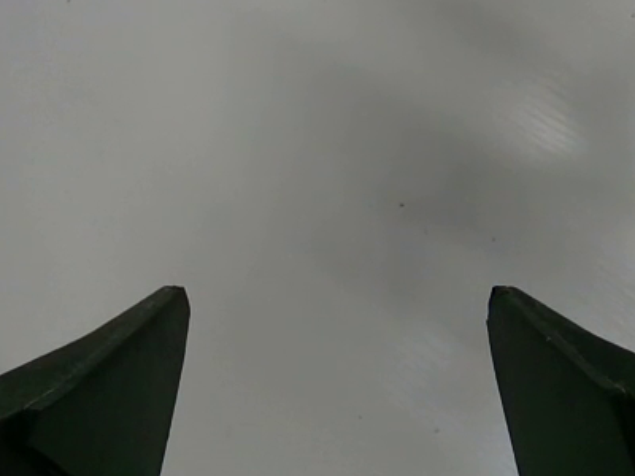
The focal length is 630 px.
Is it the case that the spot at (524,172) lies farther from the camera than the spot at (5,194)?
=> No
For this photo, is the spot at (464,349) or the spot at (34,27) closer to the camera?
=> spot at (464,349)
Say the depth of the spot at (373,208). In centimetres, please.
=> 31.2
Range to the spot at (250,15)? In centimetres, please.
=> 32.1
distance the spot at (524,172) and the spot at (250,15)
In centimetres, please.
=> 16.1
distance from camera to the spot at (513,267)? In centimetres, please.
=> 28.9
